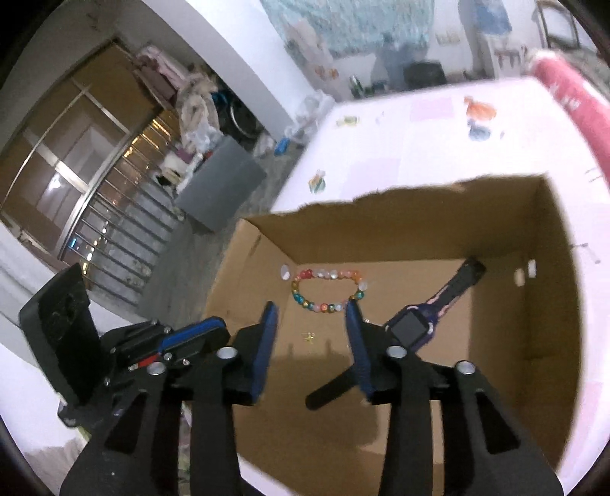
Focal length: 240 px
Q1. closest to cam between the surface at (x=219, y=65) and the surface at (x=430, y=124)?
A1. the surface at (x=430, y=124)

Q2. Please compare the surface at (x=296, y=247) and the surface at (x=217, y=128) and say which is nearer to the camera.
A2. the surface at (x=296, y=247)

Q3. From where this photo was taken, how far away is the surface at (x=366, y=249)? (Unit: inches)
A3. 9.2 inches

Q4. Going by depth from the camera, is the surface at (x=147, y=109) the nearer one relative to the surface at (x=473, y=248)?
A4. no

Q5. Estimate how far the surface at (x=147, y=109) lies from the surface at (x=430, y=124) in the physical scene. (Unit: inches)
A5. 105.8 inches

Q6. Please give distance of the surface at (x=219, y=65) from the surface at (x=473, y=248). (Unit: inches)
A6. 70.6 inches

